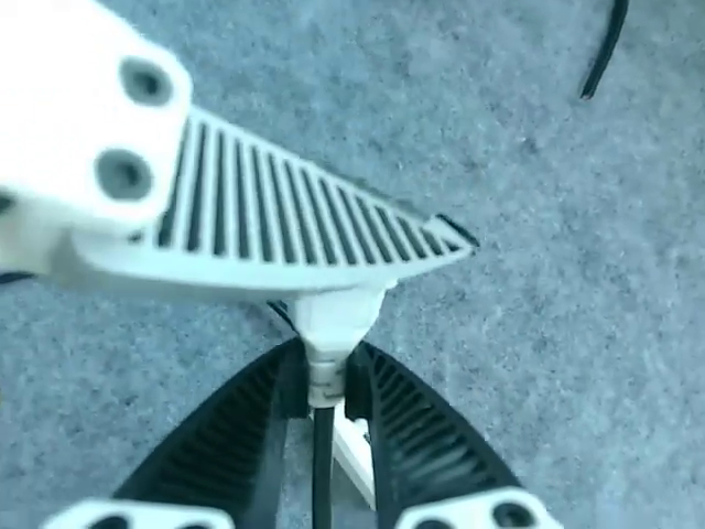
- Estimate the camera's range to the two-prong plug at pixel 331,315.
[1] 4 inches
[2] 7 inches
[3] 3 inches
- 1
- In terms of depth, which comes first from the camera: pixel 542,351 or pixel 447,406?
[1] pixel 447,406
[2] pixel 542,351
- 1
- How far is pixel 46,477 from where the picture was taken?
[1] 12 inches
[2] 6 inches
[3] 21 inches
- 2
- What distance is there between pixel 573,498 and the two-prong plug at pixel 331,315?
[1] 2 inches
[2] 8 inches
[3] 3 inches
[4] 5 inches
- 4
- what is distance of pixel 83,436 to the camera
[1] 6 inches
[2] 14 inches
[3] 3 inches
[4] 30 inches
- 1
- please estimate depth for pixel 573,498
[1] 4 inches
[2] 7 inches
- 2
